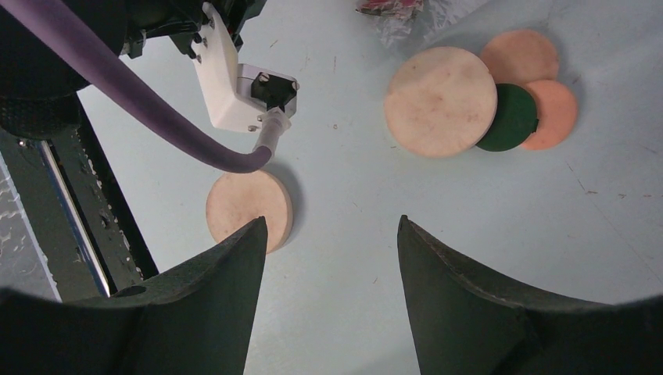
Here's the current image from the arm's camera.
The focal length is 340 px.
For someone behind the camera facing the same way, is the dark-green round at pixel [509, 117] on their right-hand side?
Answer: yes
In standard image coordinates, is the x value of the peach rounds at pixel [519, 55] greater than half the image width?
Answer: yes
If one sentence says the peach rounds at pixel [519, 55] is not left of centre and another says the peach rounds at pixel [519, 55] is not right of centre, which sentence is wrong, the first or the second?
Answer: the second
